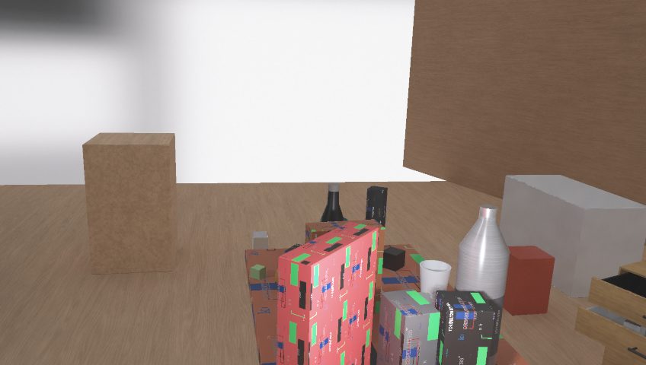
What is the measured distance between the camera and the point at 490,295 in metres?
0.924

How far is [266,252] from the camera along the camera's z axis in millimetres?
1531

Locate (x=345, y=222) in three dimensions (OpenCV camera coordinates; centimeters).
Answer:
(5.0, 8.8, 116.6)

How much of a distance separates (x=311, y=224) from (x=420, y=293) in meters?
0.276

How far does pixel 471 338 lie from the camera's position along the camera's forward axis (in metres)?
0.810

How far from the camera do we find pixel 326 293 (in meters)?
0.753

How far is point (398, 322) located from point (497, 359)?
30.7 cm

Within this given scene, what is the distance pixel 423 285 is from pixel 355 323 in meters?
0.397

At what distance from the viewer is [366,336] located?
902mm

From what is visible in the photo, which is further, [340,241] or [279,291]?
[340,241]

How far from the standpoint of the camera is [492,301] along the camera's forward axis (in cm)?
92.8

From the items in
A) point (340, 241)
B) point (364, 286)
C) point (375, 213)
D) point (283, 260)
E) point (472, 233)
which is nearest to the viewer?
point (283, 260)

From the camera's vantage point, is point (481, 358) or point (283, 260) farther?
point (481, 358)

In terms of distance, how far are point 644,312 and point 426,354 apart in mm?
1427

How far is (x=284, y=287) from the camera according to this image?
0.736 meters

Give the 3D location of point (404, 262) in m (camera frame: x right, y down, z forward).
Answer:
(0.223, 0.221, 1.456)

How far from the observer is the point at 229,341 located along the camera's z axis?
2.539 metres
